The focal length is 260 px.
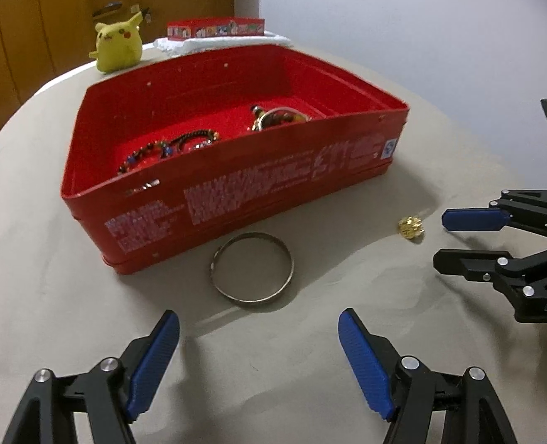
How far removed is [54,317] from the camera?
111 millimetres

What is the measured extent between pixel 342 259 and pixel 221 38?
66.7 centimetres

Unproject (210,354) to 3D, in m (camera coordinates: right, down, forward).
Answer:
(-0.031, 0.066, 0.112)

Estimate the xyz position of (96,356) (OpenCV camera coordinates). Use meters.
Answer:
(-0.098, 0.073, 0.102)

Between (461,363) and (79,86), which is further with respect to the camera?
(79,86)

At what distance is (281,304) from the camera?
0.438 ft

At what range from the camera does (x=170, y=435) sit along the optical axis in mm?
81

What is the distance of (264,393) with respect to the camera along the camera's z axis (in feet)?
0.332

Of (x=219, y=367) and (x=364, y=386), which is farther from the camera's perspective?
(x=219, y=367)

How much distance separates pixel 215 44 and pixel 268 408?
2.379 feet

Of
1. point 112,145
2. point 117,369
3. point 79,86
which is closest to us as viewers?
point 117,369

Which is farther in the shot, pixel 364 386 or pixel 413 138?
pixel 413 138

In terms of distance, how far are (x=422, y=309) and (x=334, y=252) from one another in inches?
2.73

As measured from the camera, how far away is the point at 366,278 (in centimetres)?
14.6

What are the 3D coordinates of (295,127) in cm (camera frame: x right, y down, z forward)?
(1.2, -5.1, 13.1)

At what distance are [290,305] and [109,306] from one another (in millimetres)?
108

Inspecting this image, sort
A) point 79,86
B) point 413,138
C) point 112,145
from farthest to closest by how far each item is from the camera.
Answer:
point 79,86 → point 413,138 → point 112,145

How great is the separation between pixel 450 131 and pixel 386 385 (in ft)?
1.384

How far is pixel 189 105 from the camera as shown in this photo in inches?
11.23

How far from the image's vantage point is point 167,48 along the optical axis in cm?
55.2

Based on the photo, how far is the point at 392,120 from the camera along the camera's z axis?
16.9 cm

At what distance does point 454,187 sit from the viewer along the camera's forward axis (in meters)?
0.220

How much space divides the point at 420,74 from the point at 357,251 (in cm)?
112.9
